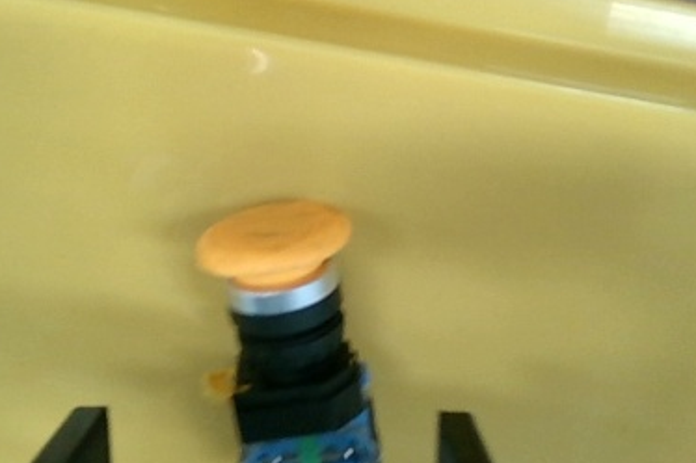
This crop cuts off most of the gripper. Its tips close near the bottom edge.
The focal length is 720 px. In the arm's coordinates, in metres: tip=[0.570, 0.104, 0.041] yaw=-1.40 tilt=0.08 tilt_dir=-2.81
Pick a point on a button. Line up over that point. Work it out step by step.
Button: at (283, 343)
Where the gripper would land: (281, 406)
Error right in the picture ≈ 0.001 m
Error up in the picture ≈ 0.016 m
Picture right, in the arm's axes = (cos(yaw), sin(yaw)) = (cos(-1.40), sin(-1.40)) = (0.170, -0.985)
Picture up, in the arm's axes = (-sin(yaw), cos(yaw)) = (0.985, 0.170)
Move = error right · picture right + error up · picture up = 0.001 · (0.170, -0.985) + 0.016 · (0.985, 0.170) = (0.016, 0.002) m
Goal = tip + move = (0.570, 0.104) + (0.016, 0.002) = (0.586, 0.106) m
Length of the move = √(0.016² + 0.002²) = 0.016 m
Already lined up (within 0.02 m)? 0.016 < 0.02, so yes
